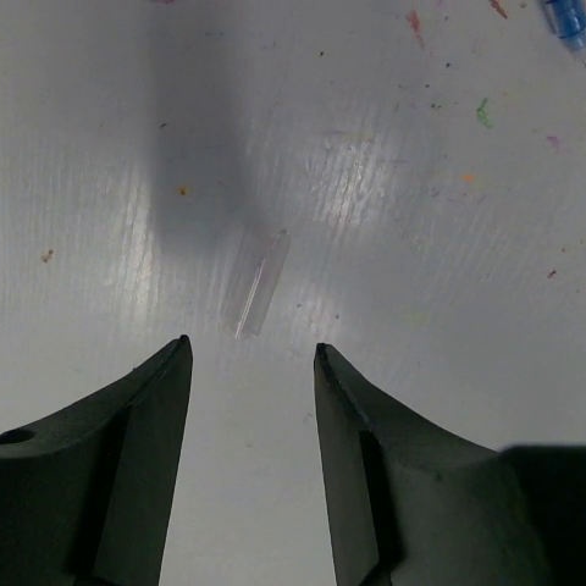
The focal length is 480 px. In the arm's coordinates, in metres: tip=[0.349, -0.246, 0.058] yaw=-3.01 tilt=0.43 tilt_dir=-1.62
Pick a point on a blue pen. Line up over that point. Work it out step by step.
Blue pen: pixel (575, 36)
Where the gripper would land: (248, 290)
Gap right in the image ≈ 0.105 m
Gap up in the image ≈ 0.091 m
Image right, in the arm's axes = (cos(yaw), sin(yaw)) = (cos(-3.01), sin(-3.01)) = (-0.991, -0.131)
Image up, in the arm's axes = (-sin(yaw), cos(yaw)) = (0.131, -0.991)
Move = gap right × image right + gap up × image up = 0.105 × (-0.991, -0.131) + 0.091 × (0.131, -0.991) = (-0.092, -0.104) m
Goal = tip + move = (0.349, -0.246) + (-0.092, -0.104) = (0.257, -0.350) m
Length of the move = √((-0.092)² + (-0.104)²) = 0.139 m
Lined up already (within 0.02 m)? 0.139 ≥ 0.02, so no
